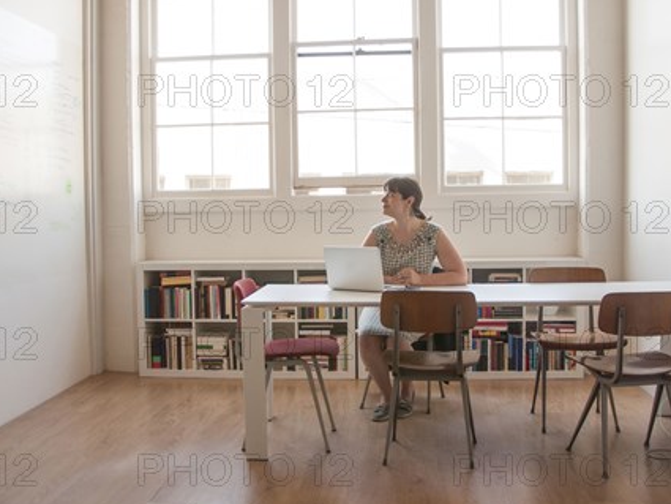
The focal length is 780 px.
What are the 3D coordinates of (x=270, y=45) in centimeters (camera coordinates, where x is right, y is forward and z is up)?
(-52, 618, 164)

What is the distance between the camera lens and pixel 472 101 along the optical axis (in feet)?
20.2

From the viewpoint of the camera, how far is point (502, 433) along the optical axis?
4.43 meters

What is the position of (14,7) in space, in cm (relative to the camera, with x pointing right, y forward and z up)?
(-201, 480, 154)

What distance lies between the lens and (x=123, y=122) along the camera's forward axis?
6.01m

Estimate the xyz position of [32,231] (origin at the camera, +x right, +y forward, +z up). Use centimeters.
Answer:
(-196, 493, 13)

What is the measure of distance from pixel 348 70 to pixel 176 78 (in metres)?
1.39

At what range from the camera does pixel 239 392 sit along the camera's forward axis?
5403 mm

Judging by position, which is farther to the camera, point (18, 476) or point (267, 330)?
point (267, 330)

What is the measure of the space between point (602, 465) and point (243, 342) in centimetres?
185

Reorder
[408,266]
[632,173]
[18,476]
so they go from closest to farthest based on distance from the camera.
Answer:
1. [18,476]
2. [408,266]
3. [632,173]

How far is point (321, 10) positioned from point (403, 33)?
68 centimetres

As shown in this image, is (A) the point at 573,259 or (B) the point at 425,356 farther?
(A) the point at 573,259

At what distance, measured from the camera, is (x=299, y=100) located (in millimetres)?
6188

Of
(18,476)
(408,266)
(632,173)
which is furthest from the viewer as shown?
(632,173)

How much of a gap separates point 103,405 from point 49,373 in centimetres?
47

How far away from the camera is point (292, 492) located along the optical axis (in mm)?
3504

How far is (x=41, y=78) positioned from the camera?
5105 millimetres

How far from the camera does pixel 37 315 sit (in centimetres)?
499

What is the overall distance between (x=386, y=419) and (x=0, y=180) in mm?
2689

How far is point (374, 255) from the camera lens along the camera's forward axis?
4155 mm

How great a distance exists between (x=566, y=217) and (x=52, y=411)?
3.98 m
